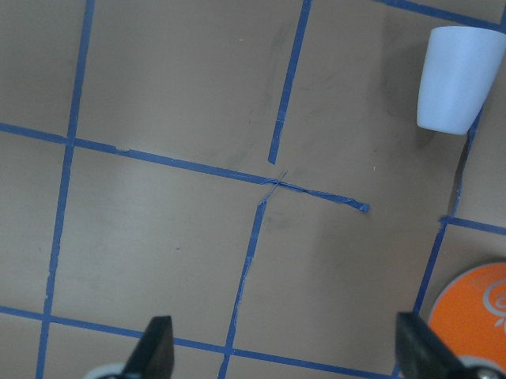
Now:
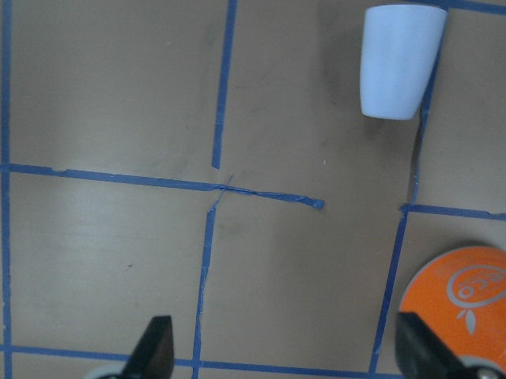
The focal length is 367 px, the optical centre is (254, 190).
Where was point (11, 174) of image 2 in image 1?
[75, 148]
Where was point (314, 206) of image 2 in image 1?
[360, 209]
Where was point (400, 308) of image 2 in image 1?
[431, 315]
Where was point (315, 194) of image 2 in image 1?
[361, 198]
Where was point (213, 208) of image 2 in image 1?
[264, 202]
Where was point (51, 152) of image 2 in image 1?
[117, 132]
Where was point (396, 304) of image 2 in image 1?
[426, 311]
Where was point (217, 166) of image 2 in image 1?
[273, 162]
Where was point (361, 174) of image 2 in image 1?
[408, 183]
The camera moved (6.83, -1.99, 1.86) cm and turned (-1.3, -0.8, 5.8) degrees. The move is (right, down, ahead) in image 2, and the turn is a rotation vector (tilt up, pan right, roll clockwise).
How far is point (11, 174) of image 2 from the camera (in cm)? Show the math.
In image 1: (75, 148)
Lens distortion: small
Corrected for the turn = (75, 148) rotated by (1.3, 0.8, -5.8) degrees = (77, 158)
Shift in x = 77 - 11 = 66 px
Pixels from centre = 77 - 254 = -177 px
Depth = (focal length * move right - pixels from centre * move ahead) / shift = (367 * 6.83 - (-177) * 1.86) / 66 = (2506.61 - (-329.22)) / 66 = 2835.83 / 66 = 43.0 cm
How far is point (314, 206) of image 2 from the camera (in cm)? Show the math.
In image 1: (360, 209)
Lens distortion: small
Corrected for the turn = (360, 209) rotated by (1.3, 0.8, -5.8) degrees = (366, 190)
Shift in x = 366 - 314 = 52 px
Pixels from centre = 366 - 254 = 112 px
Depth = (focal length * move right - pixels from centre * move ahead) / shift = (367 * 6.83 - 112 * 1.86) / 52 = (2506.61 - 208.32) / 52 = 2298.29 / 52 = 44.2 cm
